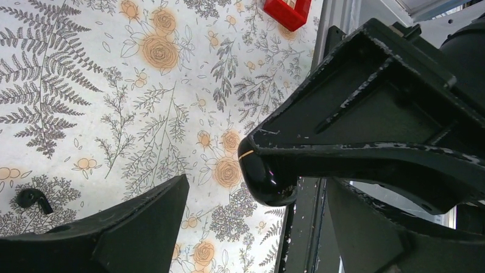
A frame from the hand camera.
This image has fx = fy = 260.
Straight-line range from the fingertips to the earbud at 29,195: 0.225 meters.
